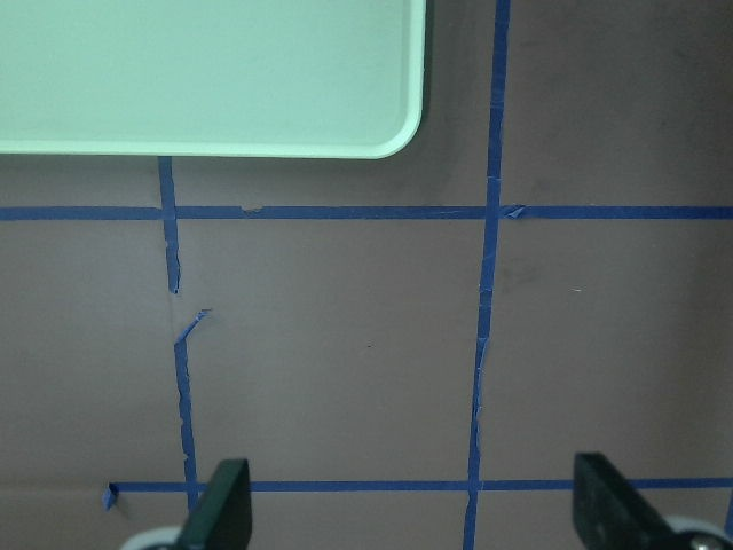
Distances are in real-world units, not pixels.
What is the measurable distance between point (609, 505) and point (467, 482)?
366 millimetres

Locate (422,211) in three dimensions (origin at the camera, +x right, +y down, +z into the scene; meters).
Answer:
(0.041, -0.050, 0.403)

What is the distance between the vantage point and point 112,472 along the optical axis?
0.454m

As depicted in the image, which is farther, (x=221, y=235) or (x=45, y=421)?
(x=45, y=421)

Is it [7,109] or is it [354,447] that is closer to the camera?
[7,109]

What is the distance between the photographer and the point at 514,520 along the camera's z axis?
476 millimetres

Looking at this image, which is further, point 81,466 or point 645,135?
point 81,466

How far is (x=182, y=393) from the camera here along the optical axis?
437 mm

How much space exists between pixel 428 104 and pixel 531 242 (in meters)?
0.131

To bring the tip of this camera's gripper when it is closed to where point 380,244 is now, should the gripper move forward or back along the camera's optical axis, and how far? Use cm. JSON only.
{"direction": "forward", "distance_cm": 24.9}

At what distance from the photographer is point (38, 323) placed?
41.9 centimetres

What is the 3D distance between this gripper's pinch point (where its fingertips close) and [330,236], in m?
0.265

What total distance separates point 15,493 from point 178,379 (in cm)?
18.4

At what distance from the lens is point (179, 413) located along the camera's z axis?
17.39 inches

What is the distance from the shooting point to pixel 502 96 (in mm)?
383

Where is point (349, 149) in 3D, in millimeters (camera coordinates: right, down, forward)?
(-13, -91, 381)

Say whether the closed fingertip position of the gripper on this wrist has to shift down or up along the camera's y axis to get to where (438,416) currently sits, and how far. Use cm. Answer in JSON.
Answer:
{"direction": "down", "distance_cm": 6.0}

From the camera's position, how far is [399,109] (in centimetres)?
38.2

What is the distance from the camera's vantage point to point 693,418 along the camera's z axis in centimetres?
45.4

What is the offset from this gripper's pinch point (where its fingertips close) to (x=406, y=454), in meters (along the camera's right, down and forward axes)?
(0.020, 0.094, 0.295)

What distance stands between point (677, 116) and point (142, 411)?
477 millimetres

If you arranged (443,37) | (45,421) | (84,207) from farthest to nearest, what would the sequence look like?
(45,421), (84,207), (443,37)

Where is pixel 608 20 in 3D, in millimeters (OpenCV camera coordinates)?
(169, -180, 371)

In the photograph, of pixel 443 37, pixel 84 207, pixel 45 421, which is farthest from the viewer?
pixel 45 421

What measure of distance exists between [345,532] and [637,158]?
0.394 metres

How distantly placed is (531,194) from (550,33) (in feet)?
0.368

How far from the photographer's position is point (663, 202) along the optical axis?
40.6 centimetres
